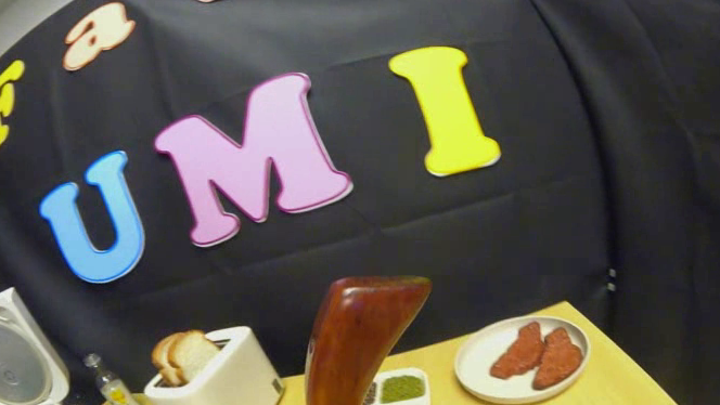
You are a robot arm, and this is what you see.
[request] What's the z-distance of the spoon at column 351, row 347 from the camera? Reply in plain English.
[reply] The depth is 9.3 centimeters.
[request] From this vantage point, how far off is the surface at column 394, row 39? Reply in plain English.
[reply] The depth is 65.0 centimeters.
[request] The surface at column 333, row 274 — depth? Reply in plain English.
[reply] It's 67.7 centimeters away.
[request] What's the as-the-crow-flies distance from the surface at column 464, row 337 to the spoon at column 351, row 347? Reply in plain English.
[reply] Straight line: 54.6 centimeters.
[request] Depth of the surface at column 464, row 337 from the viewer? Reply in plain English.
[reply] Depth: 55.4 centimeters.
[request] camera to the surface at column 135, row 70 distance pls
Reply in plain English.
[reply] Roughly 63.5 centimeters from the viewpoint.
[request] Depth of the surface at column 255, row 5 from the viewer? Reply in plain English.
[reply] 63.7 centimeters, roughly.
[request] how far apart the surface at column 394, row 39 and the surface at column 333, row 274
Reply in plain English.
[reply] Close to 57.2 centimeters.
